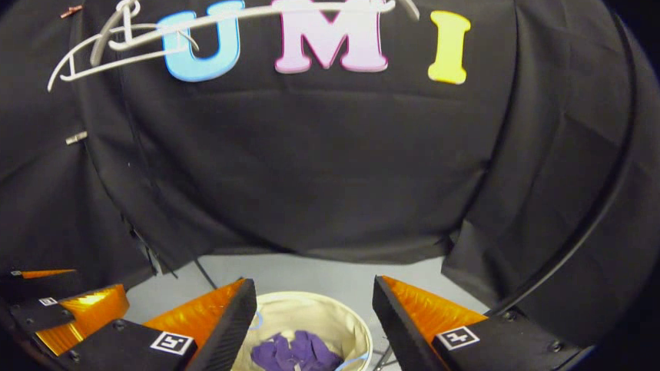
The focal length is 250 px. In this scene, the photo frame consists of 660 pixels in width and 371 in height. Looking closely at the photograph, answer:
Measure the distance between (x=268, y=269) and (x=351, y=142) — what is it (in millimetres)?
772

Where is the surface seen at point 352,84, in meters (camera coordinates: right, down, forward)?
(0.075, -0.356, 0.705)

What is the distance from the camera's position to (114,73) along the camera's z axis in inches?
22.09

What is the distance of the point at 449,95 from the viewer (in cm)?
73.8

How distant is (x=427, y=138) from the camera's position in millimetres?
833

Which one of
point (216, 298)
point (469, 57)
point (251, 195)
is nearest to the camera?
point (216, 298)

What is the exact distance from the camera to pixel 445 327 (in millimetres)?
79

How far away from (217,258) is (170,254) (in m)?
0.270

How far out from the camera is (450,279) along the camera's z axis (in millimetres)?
1132

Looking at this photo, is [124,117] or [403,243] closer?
[124,117]

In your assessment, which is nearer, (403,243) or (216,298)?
(216,298)

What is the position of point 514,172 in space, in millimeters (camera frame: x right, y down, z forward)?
(788, -50, 830)

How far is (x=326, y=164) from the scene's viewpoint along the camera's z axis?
868 mm

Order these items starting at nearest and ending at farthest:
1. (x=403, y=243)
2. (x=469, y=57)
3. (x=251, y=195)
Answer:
(x=469, y=57) < (x=251, y=195) < (x=403, y=243)

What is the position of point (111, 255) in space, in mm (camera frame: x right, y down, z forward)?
(-1095, 429, 826)

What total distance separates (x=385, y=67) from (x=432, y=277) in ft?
3.751

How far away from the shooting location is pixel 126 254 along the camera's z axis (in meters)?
0.906

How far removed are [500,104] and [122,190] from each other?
166.6 centimetres

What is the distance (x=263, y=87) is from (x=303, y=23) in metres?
0.266

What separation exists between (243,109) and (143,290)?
1.200 meters

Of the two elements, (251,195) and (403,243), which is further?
(403,243)

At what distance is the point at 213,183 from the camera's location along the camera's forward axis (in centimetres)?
86.7

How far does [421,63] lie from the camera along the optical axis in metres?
0.671
